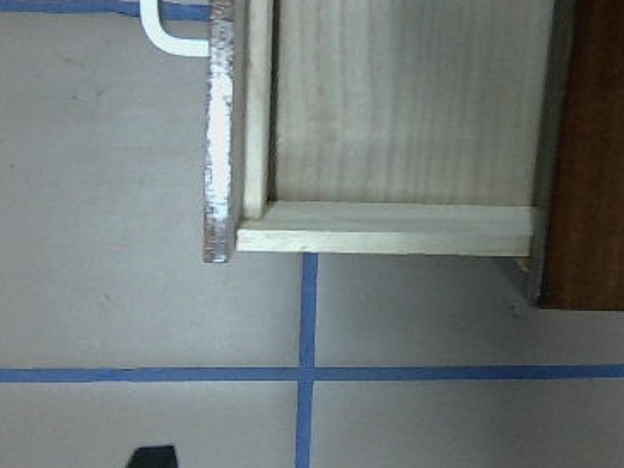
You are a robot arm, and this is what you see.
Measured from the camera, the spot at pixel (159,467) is 5.5 inches away.
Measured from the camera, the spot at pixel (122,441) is 21.5 inches away.
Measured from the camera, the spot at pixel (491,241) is 13.2 inches away.
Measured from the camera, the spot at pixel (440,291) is 20.7 inches away.
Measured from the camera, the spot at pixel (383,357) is 21.1 inches away.
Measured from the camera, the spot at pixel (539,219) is 11.9 inches away.
